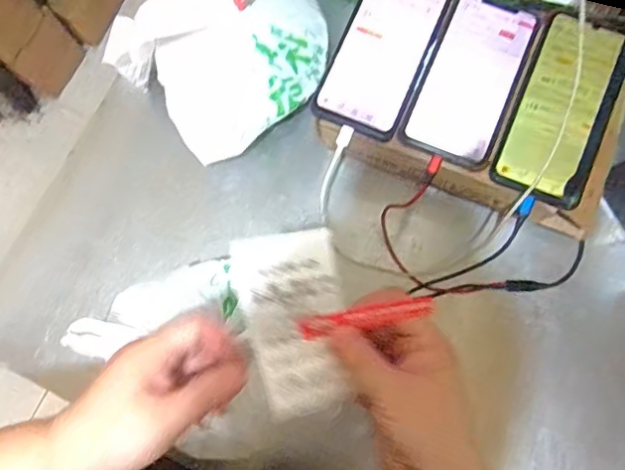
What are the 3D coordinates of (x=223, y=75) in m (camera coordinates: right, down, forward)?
(-0.084, -0.151, 0.526)

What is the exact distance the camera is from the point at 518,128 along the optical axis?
0.474m

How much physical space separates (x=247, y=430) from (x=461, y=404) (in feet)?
0.675

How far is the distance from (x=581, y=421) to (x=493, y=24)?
14.45 inches

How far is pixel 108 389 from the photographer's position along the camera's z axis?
33.1 cm

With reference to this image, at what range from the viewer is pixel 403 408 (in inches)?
12.64

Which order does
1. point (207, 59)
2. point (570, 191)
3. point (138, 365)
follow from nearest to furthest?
point (138, 365)
point (570, 191)
point (207, 59)

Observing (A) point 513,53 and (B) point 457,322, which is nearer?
(A) point 513,53

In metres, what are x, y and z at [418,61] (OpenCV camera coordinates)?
(0.093, -0.153, 0.491)

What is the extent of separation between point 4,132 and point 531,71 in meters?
1.340

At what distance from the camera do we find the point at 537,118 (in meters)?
0.473

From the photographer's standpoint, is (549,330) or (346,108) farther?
(549,330)

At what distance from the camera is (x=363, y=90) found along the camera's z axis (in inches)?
19.06

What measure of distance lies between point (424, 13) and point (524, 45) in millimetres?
91

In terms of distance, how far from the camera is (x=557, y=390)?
52.2 centimetres

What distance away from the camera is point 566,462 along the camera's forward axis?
0.505 meters

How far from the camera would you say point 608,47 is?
0.477 m

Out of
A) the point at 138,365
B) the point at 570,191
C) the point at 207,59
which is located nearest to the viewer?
the point at 138,365

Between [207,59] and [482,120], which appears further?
[207,59]

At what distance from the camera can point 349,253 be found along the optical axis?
53.9cm

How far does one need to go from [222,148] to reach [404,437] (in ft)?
1.063

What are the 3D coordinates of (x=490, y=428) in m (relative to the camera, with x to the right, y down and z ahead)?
(0.164, 0.178, 0.516)

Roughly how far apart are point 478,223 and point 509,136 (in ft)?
0.359
